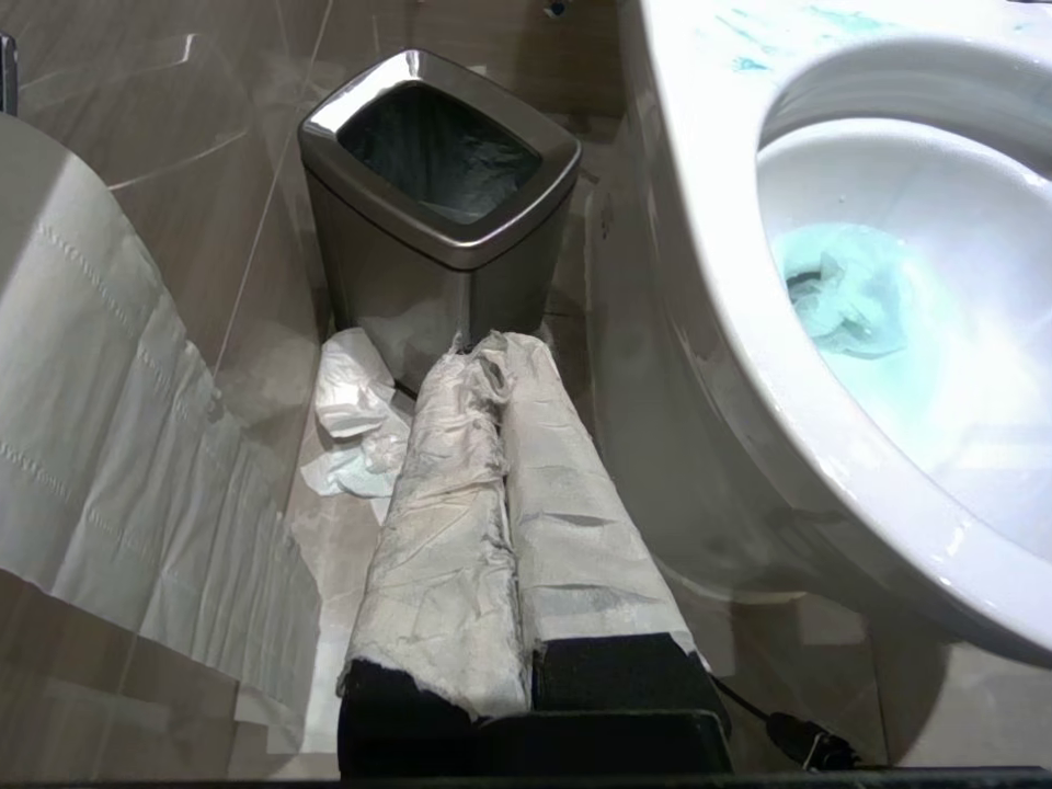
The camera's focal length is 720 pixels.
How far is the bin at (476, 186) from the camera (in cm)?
70.4
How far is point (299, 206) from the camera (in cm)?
72.5
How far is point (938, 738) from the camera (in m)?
0.704
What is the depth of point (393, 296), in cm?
70.1
